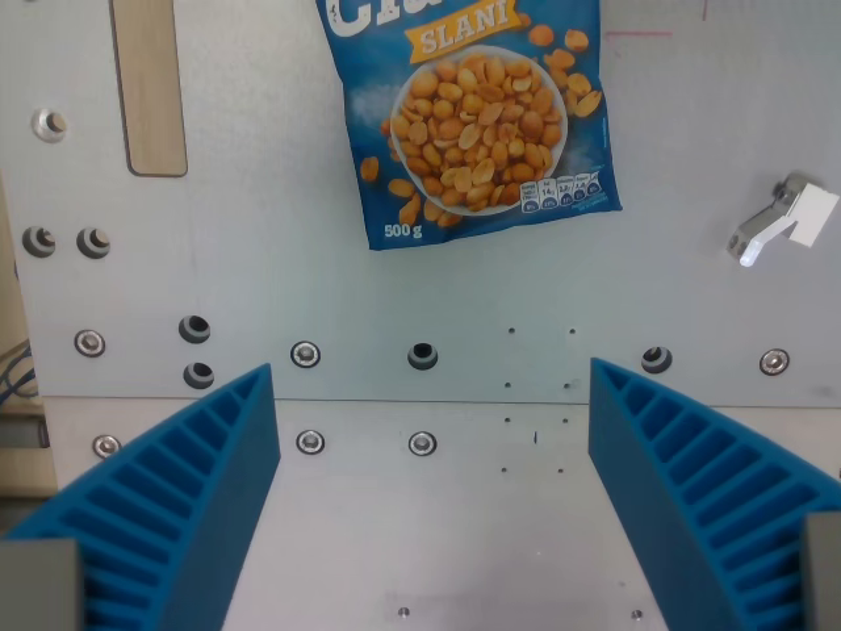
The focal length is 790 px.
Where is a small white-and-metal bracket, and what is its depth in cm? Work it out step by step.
Location: (782, 221)
Edge pixels: (765, 208), (806, 247)
Size in pixels = sqrt((806 - 765)^2 + (247 - 208)^2) = 57 px
Real size ≈ 2.6 cm
Depth = focal length * real size / size in pixels = 790 * 2.6 / 57 = 36.0 cm
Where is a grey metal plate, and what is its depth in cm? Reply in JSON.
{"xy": [394, 276], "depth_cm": 39.0}
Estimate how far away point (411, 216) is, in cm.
36.9
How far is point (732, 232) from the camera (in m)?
0.384
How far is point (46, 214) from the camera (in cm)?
37.4
